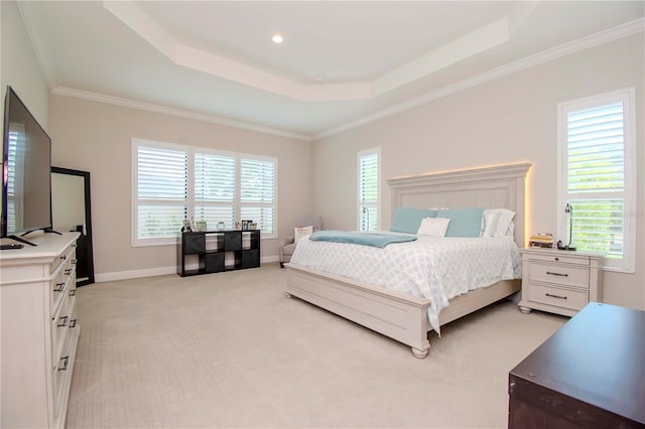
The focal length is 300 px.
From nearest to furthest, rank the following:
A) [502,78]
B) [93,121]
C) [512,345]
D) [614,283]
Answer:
1. [512,345]
2. [614,283]
3. [502,78]
4. [93,121]

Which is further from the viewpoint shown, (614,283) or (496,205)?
(496,205)

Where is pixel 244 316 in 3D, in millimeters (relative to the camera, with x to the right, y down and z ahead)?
(-803, 1052, 3111)

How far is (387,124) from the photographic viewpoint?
5.22 meters

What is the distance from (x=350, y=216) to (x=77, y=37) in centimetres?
456

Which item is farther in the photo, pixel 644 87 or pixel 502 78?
pixel 502 78

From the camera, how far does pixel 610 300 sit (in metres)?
2.95

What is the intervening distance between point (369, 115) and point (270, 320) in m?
3.98

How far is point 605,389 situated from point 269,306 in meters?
3.05

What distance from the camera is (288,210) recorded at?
21.7ft

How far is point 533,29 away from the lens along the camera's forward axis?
2949 millimetres

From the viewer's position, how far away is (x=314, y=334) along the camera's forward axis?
2.66 meters

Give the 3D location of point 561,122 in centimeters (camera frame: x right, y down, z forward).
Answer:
(258, -99, 326)

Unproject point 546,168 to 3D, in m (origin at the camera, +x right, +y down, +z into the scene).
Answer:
(2.51, -0.51, 3.38)

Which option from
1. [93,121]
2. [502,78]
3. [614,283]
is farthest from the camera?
[93,121]

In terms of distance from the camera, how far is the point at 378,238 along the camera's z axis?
2.89 m

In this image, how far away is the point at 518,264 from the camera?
11.4 ft

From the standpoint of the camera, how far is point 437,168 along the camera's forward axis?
4.45 meters

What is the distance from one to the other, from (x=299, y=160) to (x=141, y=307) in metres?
4.36

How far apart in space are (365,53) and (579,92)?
2.35 metres

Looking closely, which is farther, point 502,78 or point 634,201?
point 502,78

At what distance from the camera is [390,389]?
1.85 metres

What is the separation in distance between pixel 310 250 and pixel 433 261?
1.52 metres
